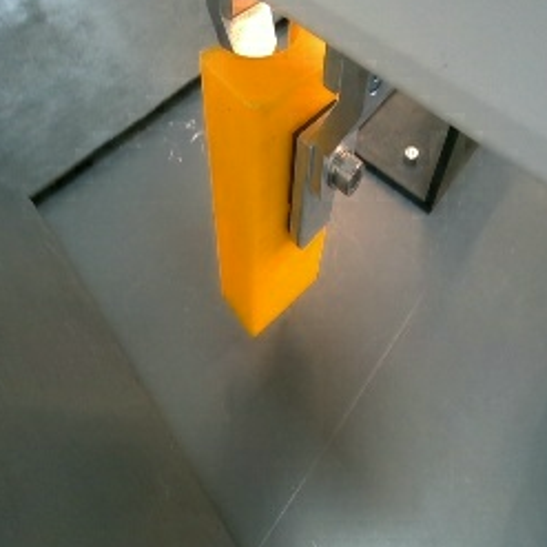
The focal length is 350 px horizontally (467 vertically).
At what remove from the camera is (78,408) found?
15.7 centimetres

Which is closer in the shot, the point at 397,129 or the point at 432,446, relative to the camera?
the point at 432,446

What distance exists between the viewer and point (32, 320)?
6.98 inches

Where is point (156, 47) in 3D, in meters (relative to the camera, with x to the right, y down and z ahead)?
(-0.106, -0.154, 0.309)

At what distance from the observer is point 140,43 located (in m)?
0.303

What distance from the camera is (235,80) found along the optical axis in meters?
0.108

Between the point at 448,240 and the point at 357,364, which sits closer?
the point at 357,364

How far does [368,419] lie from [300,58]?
0.144 m

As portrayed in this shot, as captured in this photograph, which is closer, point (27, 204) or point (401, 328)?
point (401, 328)

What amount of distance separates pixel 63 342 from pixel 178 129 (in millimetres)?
181

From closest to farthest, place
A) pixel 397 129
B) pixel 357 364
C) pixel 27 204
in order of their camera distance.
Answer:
pixel 357 364 → pixel 27 204 → pixel 397 129

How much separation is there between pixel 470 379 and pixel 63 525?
0.206 metres

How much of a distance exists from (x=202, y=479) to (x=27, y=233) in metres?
0.171

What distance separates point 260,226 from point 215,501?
0.110 meters

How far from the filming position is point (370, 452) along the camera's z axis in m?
0.184

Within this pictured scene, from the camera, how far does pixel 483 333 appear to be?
0.214 meters

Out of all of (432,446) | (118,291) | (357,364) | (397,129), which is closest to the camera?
(432,446)

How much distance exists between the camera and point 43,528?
0.378 ft

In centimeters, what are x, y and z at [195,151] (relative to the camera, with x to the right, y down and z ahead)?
(-6.6, -7.8, 29.5)

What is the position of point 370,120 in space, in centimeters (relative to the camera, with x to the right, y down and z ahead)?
(8.3, -9.8, 29.9)

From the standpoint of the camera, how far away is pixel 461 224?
0.254m

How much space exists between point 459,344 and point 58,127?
0.315 metres

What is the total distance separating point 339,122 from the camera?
0.109 m
